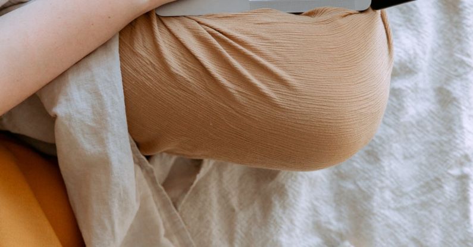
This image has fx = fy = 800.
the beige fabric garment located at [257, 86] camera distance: 85.9 cm
